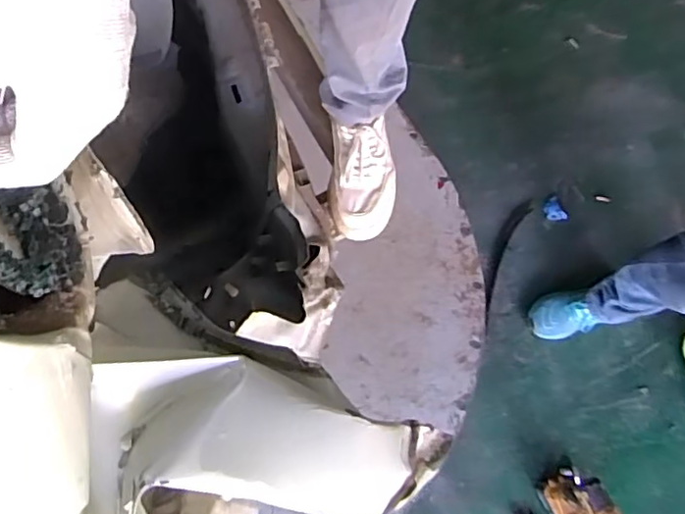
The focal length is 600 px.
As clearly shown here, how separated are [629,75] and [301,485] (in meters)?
1.836

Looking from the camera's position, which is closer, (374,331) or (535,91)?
(374,331)

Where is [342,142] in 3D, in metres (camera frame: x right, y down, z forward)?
(-0.002, -0.174, 0.905)

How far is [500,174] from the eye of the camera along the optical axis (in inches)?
68.46

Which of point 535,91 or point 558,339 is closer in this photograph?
point 558,339

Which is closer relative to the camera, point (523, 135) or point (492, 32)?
point (523, 135)

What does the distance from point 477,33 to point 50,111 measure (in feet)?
6.330

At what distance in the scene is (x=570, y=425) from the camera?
62.83 inches

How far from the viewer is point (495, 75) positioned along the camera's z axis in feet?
6.177

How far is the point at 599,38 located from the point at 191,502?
74.01 inches

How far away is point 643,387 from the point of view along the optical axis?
5.371 ft

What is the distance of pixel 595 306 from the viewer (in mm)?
1559

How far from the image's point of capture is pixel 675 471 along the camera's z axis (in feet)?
5.186

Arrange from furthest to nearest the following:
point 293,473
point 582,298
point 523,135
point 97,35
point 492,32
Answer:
point 492,32
point 523,135
point 582,298
point 293,473
point 97,35

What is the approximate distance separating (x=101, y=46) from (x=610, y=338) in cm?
169.2

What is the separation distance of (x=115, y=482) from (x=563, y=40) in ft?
6.404

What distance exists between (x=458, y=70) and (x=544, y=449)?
3.593 feet

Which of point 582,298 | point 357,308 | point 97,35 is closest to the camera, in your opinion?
point 97,35

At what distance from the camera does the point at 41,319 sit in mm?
286

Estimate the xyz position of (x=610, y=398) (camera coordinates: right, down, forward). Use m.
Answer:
(0.671, 0.354, 1.629)

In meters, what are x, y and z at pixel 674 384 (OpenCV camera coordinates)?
(0.837, 0.319, 1.655)

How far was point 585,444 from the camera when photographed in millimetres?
1576

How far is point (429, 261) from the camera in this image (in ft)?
5.038
